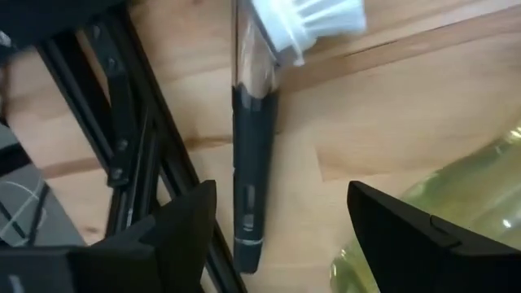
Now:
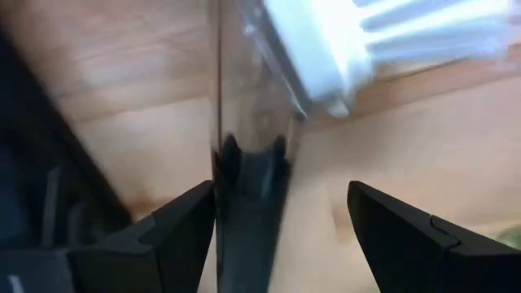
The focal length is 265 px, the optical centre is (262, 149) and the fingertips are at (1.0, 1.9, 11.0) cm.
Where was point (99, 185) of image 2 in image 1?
[169, 124]
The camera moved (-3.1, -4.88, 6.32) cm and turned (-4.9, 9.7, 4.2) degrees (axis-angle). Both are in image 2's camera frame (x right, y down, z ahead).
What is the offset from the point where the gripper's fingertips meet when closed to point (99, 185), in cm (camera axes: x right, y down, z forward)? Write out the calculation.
Match in image 1: (169, 124)
Lens distortion: small
Corrected for the turn = (169, 124) rotated by (4.9, -9.7, -4.2) degrees = (111, 107)
Shift in y = 107 − 185 = -78 px
Pixels from centre = 107 − 149 = -42 px
Depth = (focal length × move down − pixels from centre × move ahead) ÷ shift = (265 × (-4.88) − (-42) × 6.32) ÷ (-78) = (-1293.2 − (-265.44)) ÷ (-78) = -1027.76 ÷ (-78) = 13.2 cm
Right of the camera = (x − centre x) × depth ÷ focal length = (99 − 262) × 13.2 ÷ 265 = -8.1 cm
Down from the camera = (y − centre y) × depth ÷ focal length = (185 − 149) × 13.2 ÷ 265 = 1.8 cm
Offset = (right, down, depth) − fingertips = (-8.1, 1.8, 13.2) − (1.0, 1.9, 11.0) = (-9.1, -0.1, 2.2) cm
Would the fingertips close on that exact spot? no
